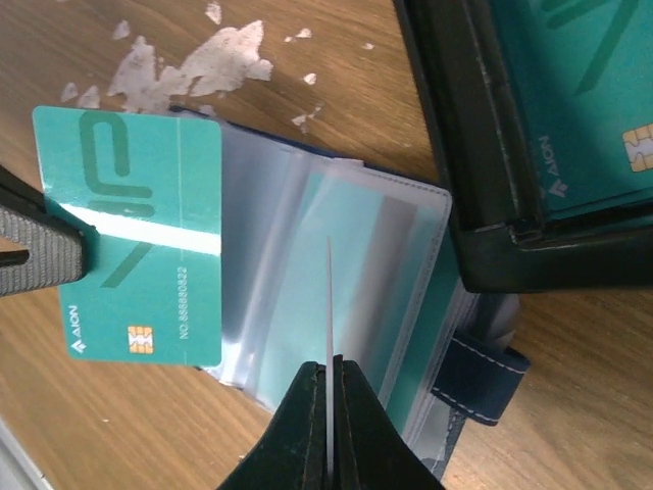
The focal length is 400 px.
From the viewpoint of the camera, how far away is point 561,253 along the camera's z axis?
7.1 centimetres

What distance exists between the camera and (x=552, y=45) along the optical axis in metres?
0.111

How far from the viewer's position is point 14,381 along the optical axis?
23.7 cm

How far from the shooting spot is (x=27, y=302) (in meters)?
0.230

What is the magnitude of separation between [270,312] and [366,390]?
7.7 cm

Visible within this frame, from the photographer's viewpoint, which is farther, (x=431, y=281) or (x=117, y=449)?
(x=117, y=449)

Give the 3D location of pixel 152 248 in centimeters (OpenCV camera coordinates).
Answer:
(-5.6, 0.1, 12.8)

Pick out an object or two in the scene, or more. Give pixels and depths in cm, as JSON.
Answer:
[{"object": "bench", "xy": [102, 429], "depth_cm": 20.6}, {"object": "black bin", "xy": [460, 152], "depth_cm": 9.6}]

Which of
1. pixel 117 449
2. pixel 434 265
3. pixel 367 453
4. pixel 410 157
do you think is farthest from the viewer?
pixel 117 449

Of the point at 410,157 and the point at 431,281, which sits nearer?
the point at 431,281

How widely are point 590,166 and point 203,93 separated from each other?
149 millimetres

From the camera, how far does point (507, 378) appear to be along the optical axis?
0.112 metres

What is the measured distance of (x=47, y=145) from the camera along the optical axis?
0.116m

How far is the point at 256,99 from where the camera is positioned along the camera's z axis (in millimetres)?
163

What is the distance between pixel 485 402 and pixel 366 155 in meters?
0.089

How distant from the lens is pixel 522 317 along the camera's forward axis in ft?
0.409

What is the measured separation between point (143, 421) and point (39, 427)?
86 mm

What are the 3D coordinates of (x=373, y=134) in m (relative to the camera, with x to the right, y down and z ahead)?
(0.016, -0.040, 0.143)
